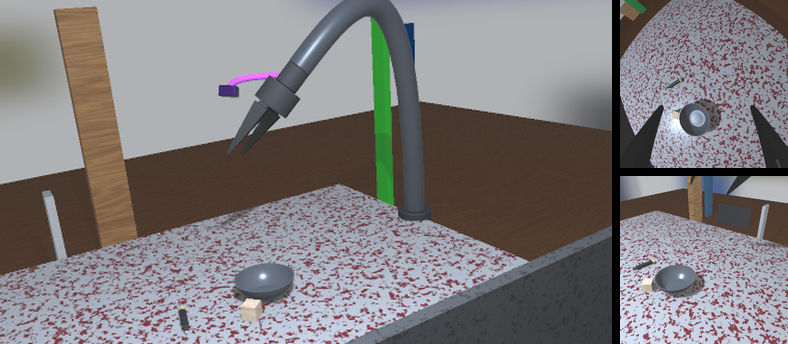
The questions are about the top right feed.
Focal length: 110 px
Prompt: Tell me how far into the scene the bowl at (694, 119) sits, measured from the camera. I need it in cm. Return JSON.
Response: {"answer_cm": 40}

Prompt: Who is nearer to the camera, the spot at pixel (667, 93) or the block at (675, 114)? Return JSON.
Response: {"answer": "block at (675, 114)"}

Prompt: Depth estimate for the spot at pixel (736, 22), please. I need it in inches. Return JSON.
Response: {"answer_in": 16}

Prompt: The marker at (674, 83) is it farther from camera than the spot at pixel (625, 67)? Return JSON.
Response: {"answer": false}

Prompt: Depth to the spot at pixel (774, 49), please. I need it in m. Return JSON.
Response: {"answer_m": 0.34}

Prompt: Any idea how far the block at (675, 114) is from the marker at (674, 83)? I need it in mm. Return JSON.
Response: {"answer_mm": 128}

